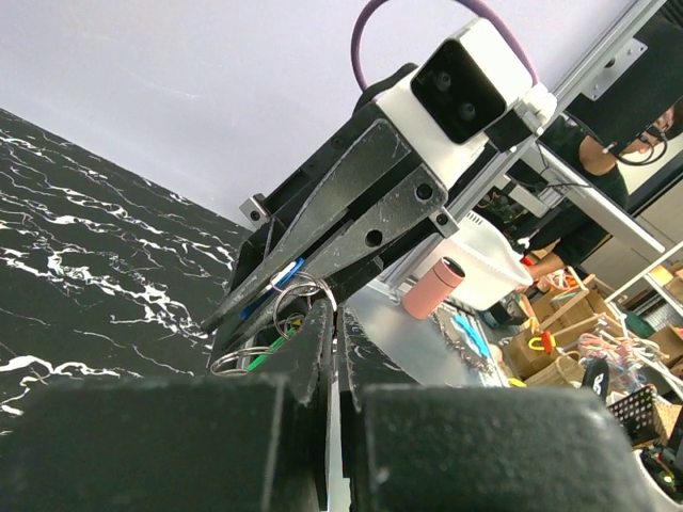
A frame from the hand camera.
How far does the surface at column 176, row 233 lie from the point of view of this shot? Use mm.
649 mm
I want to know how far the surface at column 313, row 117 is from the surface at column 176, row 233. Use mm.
295 mm
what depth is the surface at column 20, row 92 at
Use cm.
64.9 cm
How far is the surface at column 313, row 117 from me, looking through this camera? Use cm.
70.5 cm
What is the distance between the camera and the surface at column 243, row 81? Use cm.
66.5 cm
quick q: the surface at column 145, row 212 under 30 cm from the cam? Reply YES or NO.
NO
